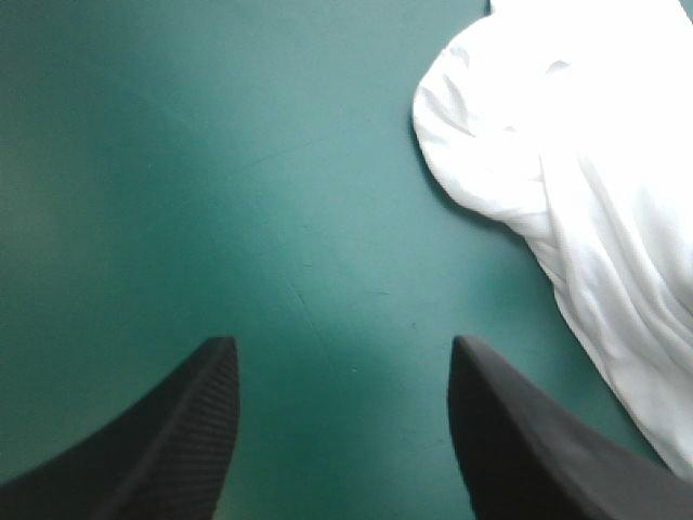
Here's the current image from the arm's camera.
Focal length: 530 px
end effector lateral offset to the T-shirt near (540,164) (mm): right 115
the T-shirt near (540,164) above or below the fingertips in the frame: above
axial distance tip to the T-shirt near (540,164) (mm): 202
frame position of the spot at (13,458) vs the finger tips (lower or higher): lower
